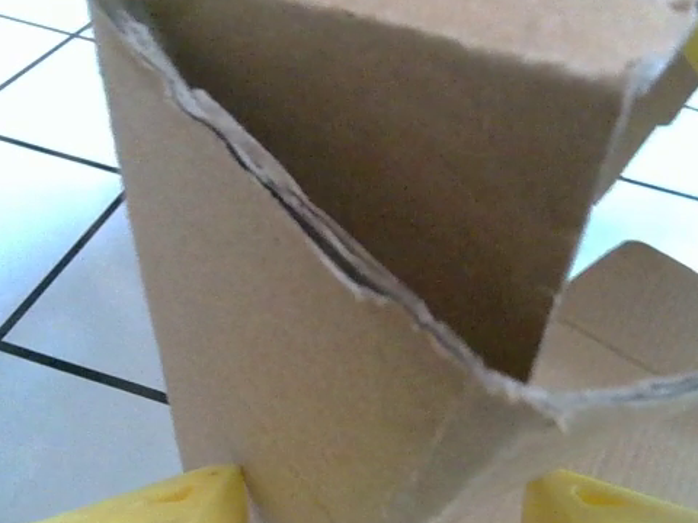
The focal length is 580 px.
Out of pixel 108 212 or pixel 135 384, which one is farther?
pixel 108 212

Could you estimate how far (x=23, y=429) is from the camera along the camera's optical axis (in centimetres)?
18.7

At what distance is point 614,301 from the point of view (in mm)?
246

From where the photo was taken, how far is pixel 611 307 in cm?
24.3

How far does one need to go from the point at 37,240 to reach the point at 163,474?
0.394ft

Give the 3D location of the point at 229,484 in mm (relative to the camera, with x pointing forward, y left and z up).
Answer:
(85, 18, -33)

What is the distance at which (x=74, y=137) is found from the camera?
0.953ft

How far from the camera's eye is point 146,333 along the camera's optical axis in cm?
21.7

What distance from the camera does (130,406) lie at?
0.196 metres

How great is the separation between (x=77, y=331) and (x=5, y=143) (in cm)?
12.4

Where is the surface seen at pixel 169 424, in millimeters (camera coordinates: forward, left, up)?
(193, 60, -55)

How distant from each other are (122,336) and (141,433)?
0.135 feet

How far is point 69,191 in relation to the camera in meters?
0.265

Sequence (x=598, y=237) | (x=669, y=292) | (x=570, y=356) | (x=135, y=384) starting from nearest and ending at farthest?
(x=135, y=384), (x=570, y=356), (x=669, y=292), (x=598, y=237)

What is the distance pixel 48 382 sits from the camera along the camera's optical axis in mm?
199

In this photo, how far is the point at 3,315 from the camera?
0.216 meters

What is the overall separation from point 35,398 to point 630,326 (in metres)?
0.229

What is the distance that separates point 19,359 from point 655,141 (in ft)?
1.129

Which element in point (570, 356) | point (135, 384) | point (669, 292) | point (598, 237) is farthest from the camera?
point (598, 237)

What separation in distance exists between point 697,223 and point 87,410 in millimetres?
293

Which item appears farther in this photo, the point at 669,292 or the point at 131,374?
the point at 669,292

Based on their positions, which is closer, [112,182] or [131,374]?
[131,374]

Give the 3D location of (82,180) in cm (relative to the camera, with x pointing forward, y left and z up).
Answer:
(27.0, 12.2, 3.7)
